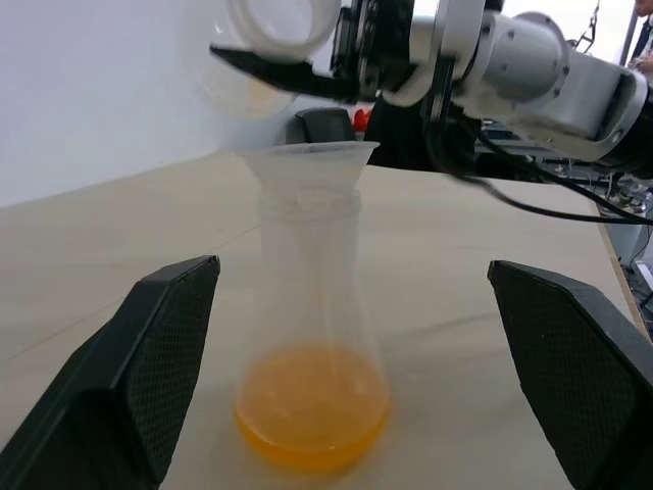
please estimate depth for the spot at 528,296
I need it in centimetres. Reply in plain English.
From where the picture was taken, the spot at 528,296 is about 8 cm away.
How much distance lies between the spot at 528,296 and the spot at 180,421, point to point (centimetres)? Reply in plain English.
The straight-line distance between the spot at 528,296 and the spot at 180,421 is 7 cm.
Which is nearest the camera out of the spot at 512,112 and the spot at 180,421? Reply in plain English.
Between the spot at 512,112 and the spot at 180,421, the lens is nearest to the spot at 180,421.
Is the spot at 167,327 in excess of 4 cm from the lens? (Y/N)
Y
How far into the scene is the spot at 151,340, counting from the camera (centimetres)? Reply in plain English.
The z-distance from the camera to the spot at 151,340 is 6 cm.
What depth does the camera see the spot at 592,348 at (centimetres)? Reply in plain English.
The scene depth at the spot at 592,348 is 6 cm.
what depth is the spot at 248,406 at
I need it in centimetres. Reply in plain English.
The estimated depth of the spot at 248,406 from the camera is 22 cm.
